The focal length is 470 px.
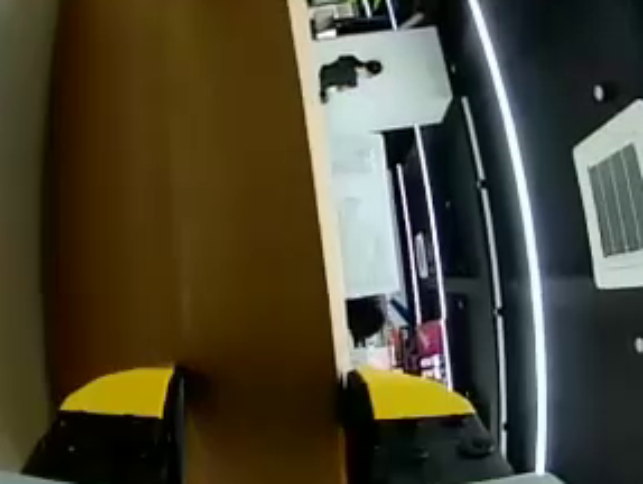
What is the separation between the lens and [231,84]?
0.129 meters

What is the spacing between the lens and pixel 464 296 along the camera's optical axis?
17.095 feet

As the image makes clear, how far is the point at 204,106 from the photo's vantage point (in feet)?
0.424

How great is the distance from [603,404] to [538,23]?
280.9 centimetres

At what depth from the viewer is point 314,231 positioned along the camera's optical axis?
12.2cm

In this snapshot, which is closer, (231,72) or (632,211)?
(231,72)

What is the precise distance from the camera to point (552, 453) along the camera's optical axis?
3.523 meters

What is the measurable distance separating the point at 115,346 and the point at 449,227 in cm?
529.9

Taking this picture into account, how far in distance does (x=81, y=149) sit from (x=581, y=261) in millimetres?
3563

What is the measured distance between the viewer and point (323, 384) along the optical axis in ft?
0.386

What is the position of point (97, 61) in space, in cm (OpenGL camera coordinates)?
(-7.5, 6.0, -13.7)

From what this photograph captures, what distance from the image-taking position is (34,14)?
0.132 m

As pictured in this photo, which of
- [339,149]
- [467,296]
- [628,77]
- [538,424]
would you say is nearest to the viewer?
[339,149]

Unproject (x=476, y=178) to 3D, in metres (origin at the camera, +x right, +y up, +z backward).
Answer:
(1.674, 0.631, -4.866)

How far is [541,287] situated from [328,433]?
4.104m

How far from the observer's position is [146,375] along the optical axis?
101 mm

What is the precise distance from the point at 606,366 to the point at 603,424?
450 mm

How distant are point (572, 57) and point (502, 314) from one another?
2.802 m

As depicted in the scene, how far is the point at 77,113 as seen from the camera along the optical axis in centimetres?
13.6

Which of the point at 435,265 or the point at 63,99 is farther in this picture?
the point at 435,265

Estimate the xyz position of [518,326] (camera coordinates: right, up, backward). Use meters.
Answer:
(1.955, -0.881, -4.355)

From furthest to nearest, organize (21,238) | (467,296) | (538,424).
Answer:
(467,296), (538,424), (21,238)
